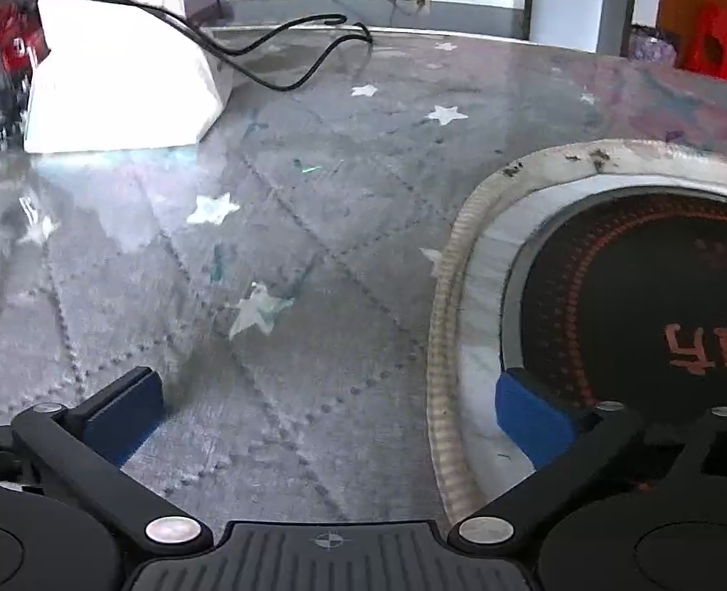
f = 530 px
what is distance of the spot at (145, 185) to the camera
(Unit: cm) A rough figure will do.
26 cm
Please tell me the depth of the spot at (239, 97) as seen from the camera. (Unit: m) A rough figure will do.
0.33 m
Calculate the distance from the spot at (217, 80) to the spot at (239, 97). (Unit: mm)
34 mm
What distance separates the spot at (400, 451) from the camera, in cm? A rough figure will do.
15 cm
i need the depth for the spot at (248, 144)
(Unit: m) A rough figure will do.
0.29 m
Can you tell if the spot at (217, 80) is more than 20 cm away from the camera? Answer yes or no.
yes
